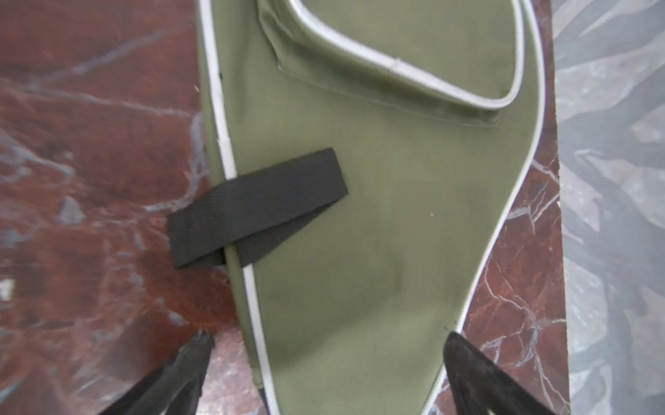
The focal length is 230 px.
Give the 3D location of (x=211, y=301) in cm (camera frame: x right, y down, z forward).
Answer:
(-4.9, 3.8, 10.2)

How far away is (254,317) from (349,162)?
0.265ft

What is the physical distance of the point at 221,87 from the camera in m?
0.10

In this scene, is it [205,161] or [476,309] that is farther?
[476,309]

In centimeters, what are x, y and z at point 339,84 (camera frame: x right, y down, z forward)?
(0.7, -5.5, 11.0)

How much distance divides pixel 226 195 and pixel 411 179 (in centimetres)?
9.7

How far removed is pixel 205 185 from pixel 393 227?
0.313ft

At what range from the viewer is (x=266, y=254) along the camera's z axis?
0.346ft

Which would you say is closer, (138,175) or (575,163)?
(138,175)

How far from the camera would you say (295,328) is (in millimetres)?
112

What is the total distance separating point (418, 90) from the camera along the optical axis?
0.12 m

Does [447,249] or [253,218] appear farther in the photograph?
[447,249]

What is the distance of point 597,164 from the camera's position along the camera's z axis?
22.4cm

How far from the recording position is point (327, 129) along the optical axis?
0.364 ft

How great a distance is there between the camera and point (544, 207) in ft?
0.65

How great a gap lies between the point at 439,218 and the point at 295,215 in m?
0.09

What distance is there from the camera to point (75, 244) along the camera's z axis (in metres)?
0.09

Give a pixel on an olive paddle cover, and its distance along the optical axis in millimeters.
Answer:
(378,215), 125 millimeters
